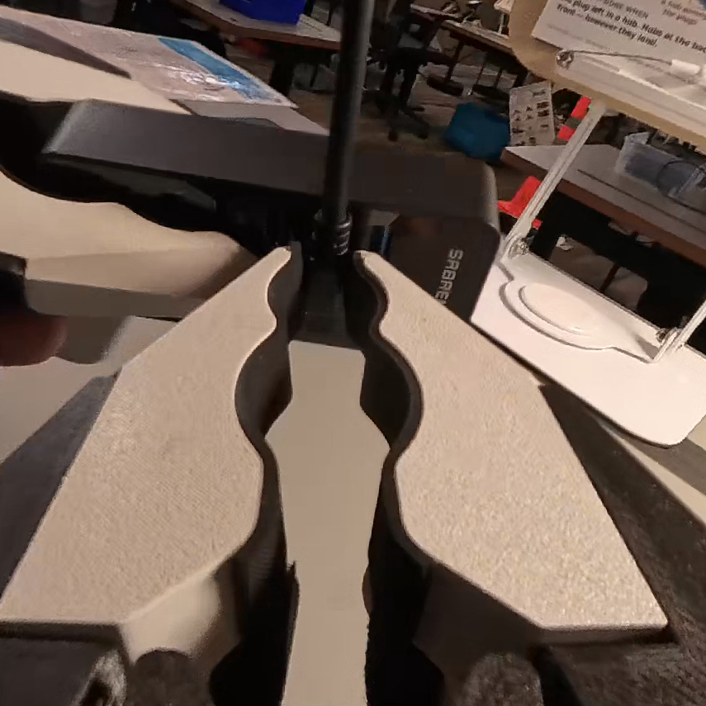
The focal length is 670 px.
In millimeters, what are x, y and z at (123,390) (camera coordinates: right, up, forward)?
(-33, -5, 93)

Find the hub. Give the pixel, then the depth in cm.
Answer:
(272, 154), 15.0 cm

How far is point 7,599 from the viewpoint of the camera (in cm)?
6.7

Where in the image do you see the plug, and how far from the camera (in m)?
(323, 296), 0.145 m

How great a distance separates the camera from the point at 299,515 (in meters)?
0.263

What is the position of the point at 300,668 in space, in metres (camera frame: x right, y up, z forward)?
(-0.017, -0.097, 0.214)

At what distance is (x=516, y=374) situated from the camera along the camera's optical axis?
0.100 metres

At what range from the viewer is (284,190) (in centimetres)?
14.3

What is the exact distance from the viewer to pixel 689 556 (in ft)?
0.246

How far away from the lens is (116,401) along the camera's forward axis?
0.091 metres

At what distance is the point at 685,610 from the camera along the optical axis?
7.0cm

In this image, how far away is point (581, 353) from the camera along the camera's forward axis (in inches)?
17.75
